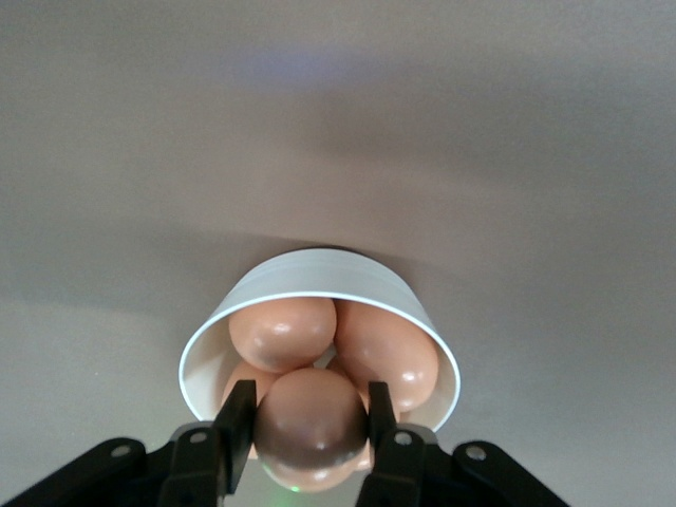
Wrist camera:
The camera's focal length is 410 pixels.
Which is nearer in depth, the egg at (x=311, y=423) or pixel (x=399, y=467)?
It's pixel (x=399, y=467).
